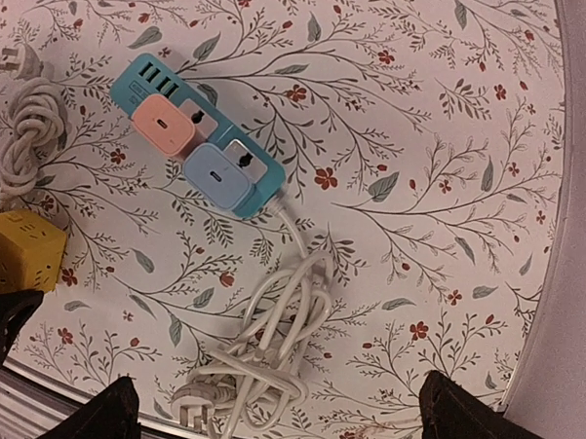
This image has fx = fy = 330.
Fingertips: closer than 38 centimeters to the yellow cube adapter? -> yes
